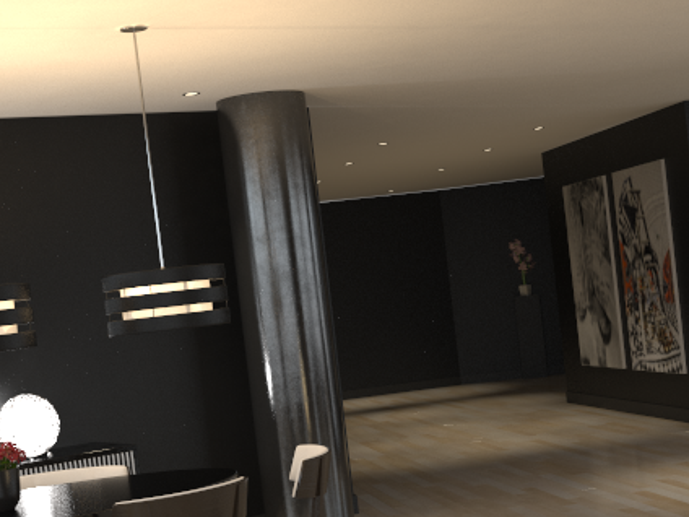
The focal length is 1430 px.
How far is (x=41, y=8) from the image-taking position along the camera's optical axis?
572cm

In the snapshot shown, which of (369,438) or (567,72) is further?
(369,438)

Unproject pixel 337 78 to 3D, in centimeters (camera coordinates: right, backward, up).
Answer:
(-4, -851, 105)

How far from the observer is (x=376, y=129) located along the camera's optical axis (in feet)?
37.6

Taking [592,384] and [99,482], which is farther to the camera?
[592,384]

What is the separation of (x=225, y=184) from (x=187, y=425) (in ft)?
5.11

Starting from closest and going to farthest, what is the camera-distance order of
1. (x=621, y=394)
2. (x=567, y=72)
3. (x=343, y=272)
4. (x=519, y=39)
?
(x=519, y=39), (x=567, y=72), (x=621, y=394), (x=343, y=272)

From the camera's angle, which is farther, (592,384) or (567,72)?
(592,384)

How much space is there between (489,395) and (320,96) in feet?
29.8

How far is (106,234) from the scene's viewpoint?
8.75m

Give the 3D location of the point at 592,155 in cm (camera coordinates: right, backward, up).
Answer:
(243, -1420, 100)

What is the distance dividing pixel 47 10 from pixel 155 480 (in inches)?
80.0

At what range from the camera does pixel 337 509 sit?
342 inches

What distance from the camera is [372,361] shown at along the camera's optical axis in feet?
65.0

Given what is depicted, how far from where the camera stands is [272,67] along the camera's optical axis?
308 inches

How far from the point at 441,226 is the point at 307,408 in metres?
11.6

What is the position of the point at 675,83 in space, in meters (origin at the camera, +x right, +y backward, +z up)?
(2.45, -10.78, 1.29)

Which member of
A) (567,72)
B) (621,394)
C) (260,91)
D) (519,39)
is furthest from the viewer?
(621,394)

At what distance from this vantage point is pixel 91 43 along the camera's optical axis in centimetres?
654

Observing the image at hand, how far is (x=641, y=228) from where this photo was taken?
13.1m

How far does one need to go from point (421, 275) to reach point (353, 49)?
41.2 feet

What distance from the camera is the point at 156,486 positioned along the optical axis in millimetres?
5977

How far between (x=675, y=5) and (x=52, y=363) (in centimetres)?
406
